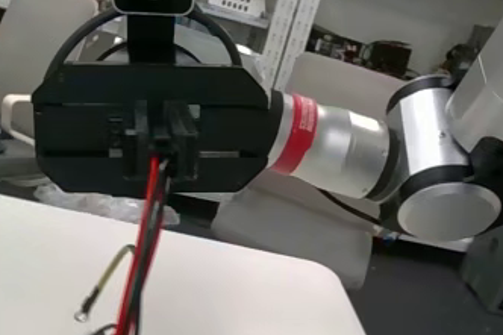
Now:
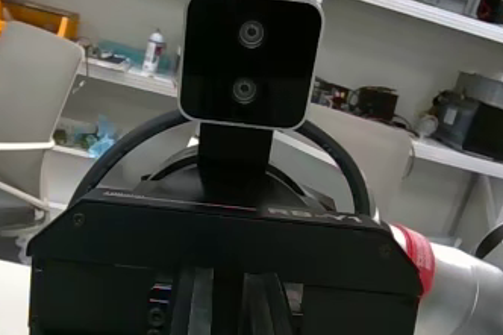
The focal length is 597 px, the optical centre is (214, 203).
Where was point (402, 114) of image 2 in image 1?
[415, 68]
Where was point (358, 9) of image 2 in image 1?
out of view
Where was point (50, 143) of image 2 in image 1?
hidden
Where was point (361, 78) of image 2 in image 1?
[375, 32]
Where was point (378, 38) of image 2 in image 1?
out of view
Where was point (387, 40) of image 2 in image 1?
out of view
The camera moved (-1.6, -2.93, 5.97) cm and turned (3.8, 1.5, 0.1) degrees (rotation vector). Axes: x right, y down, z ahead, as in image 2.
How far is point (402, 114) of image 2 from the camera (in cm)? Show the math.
Match in image 1: (415, 68)
Lens distortion: small
Without the rotation = (415, 68) rotated by (-3.8, -1.5, -0.1) degrees = (395, 110)
Parallax in x = 395 - 402 = -7 px, too small to triangulate
Estimated depth ≈ 316.6 cm
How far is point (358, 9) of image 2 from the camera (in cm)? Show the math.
Match in image 1: out of view, so can't triangulate
Estimated depth ≈ 298.6 cm
